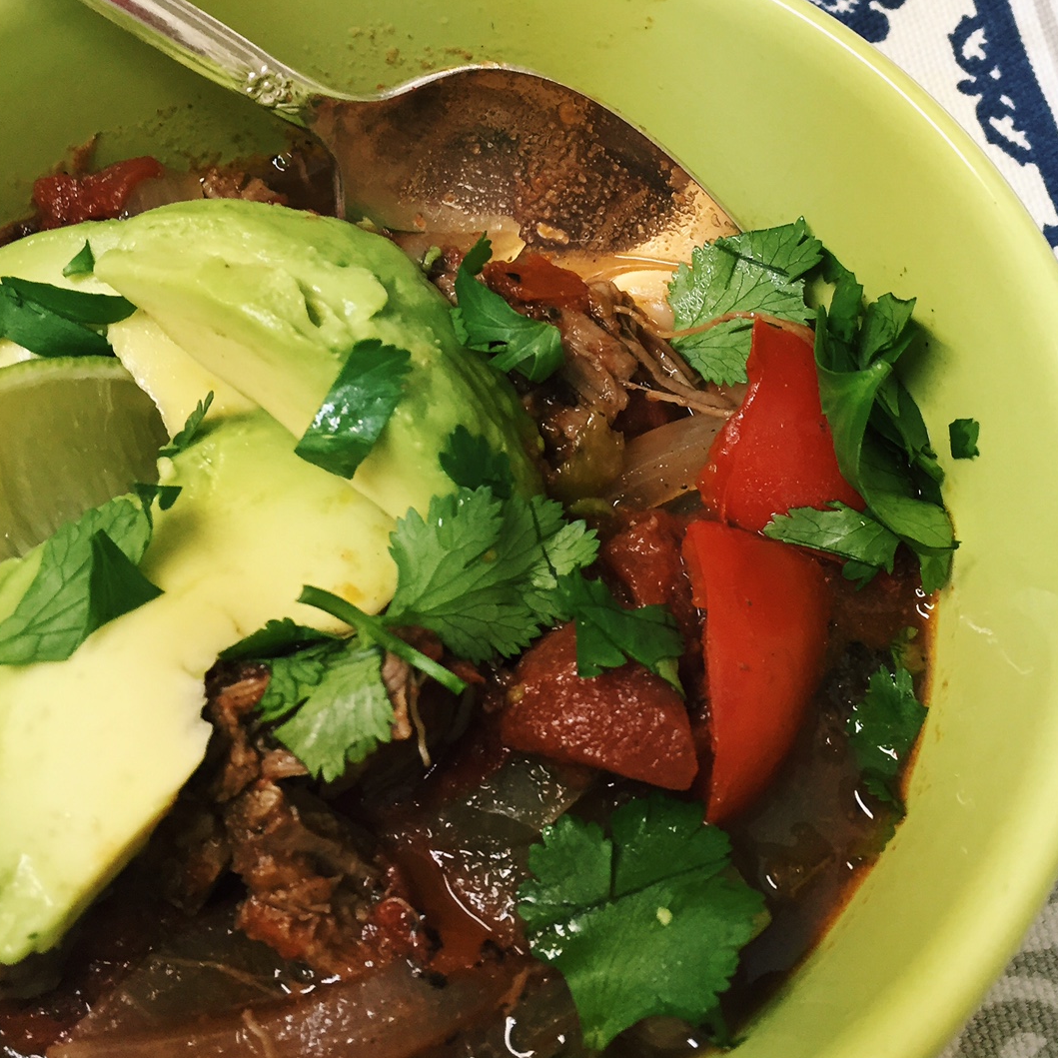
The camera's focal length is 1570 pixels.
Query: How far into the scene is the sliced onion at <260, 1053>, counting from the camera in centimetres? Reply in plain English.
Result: That's 16.7 centimetres.
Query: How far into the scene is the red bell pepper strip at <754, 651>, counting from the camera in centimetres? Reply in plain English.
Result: That's 17.3 centimetres.
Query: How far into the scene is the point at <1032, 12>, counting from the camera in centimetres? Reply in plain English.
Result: That's 24.6 centimetres.
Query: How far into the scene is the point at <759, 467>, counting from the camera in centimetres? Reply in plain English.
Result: That's 18.4 centimetres.
